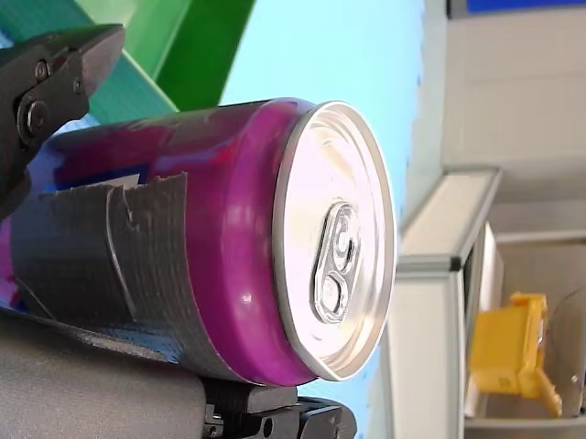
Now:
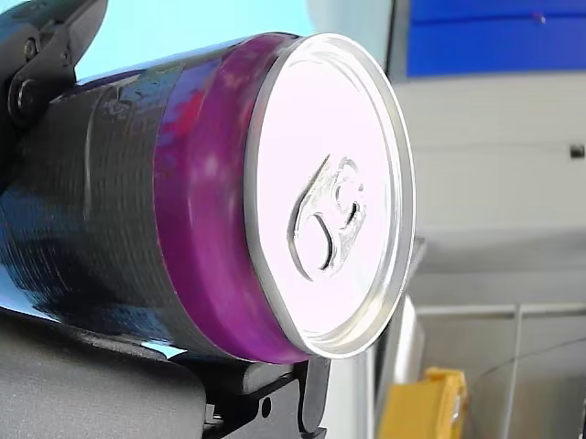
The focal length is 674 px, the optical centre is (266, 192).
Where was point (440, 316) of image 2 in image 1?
[518, 244]
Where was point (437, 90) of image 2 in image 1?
[498, 23]
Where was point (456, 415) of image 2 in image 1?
[540, 340]
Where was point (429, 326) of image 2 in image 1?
[508, 253]
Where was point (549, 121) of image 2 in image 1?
out of view
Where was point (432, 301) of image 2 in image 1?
[511, 229]
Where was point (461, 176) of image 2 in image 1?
[528, 105]
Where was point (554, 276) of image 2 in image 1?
out of view
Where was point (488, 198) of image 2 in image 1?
[556, 126]
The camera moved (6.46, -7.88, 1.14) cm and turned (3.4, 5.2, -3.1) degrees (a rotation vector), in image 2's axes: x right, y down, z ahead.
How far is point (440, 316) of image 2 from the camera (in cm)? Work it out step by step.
In image 1: (518, 244)
Lens distortion: too large to triangulate
Depth by eye ≈ 221.2 cm
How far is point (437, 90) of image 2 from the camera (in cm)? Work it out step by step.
In image 1: (498, 23)
Lens distortion: too large to triangulate
Depth by eye ≈ 239.7 cm
